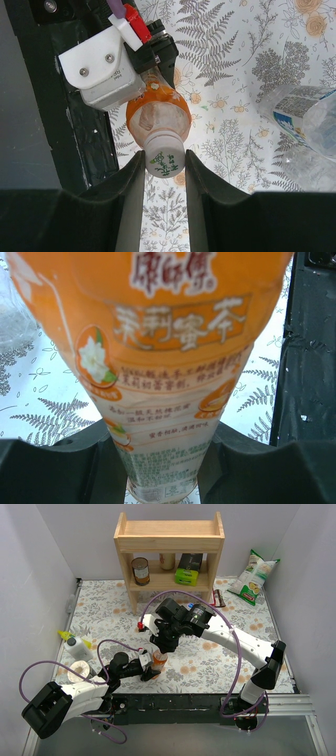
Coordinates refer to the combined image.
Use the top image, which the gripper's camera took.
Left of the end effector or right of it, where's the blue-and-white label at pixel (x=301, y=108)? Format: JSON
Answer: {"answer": "right"}
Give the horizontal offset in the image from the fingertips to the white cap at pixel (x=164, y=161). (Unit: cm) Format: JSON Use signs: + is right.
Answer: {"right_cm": -0.1}
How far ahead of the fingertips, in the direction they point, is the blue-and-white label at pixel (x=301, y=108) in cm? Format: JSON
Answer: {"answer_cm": 8.1}
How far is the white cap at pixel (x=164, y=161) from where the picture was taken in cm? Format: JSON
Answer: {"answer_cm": 14.3}
